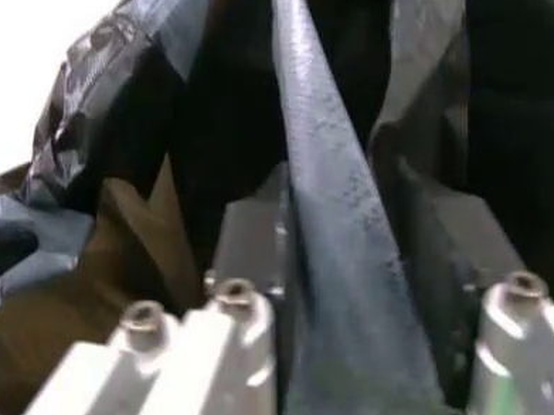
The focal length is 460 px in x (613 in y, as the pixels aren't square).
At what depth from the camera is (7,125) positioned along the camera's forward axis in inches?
17.39

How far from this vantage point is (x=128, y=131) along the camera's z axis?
0.21 metres

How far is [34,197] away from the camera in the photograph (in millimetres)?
218

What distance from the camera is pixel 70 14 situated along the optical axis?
0.38m

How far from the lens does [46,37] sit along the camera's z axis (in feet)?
1.30

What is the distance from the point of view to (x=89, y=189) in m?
0.22

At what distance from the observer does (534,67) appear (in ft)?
0.75

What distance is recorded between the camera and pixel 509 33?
22.9cm
